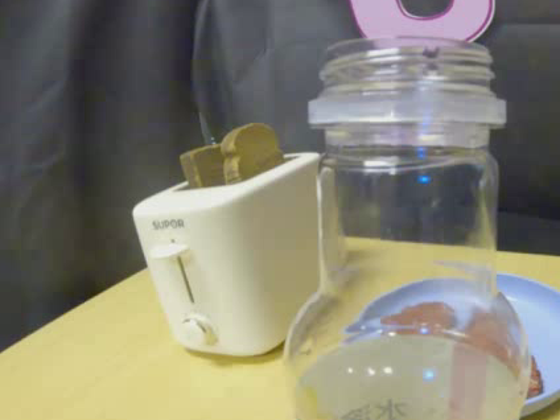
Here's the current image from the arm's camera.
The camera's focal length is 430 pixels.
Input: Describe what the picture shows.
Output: A clear bottle stands in front of a blue plate of reddish food, beside a white toaster holding brown bread slices on a yellow tabletop with dark fabric behind.
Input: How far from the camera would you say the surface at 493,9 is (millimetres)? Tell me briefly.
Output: Around 543mm.
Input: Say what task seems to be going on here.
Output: Someone or a robot seems to be handling items on a breakfast-style table, though the exact task isn't clear.
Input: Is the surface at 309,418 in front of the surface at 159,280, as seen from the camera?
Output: Yes.
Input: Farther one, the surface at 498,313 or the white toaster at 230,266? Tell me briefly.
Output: The white toaster at 230,266 is further.
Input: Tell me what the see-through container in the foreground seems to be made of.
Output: It seems to be made of clear plastic or glass.
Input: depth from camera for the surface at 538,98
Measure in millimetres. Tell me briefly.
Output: About 546mm.
